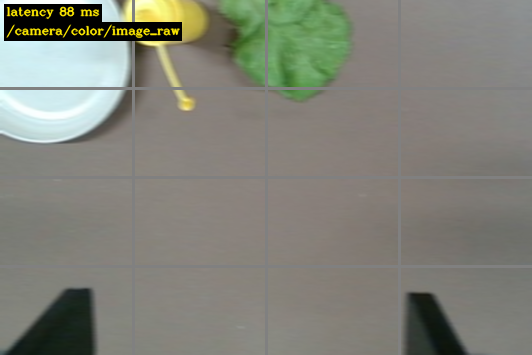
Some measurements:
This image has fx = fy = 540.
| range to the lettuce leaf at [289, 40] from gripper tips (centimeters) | 42.2 |
